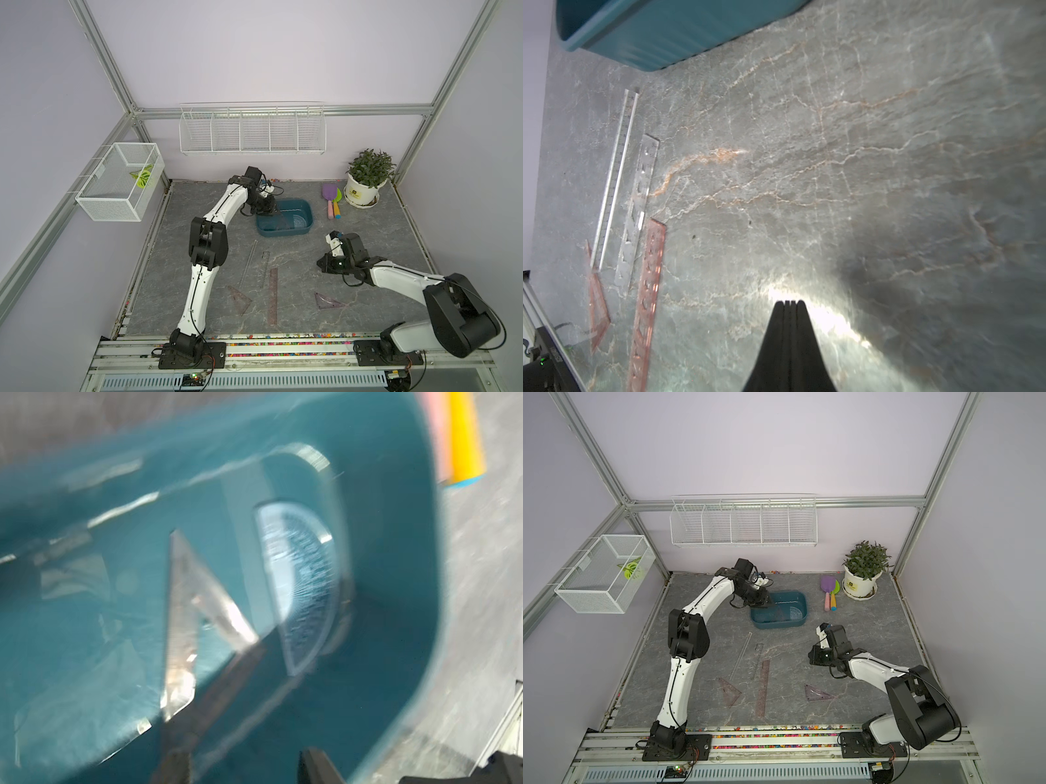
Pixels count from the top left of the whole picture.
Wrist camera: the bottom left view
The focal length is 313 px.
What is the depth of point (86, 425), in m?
0.12
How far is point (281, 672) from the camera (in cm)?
20.0
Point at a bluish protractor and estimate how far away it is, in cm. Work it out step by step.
Position in the image: (305, 584)
Edges: (289, 502), (318, 653)
Size in the image = √((318 − 289)² + (653 − 502)²) = 154 px
Physical size ≈ 10.0 cm
Depth = focal length × physical size / size in the image = 313 × 10.0 / 154 = 20.3 cm
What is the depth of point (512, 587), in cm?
46.9
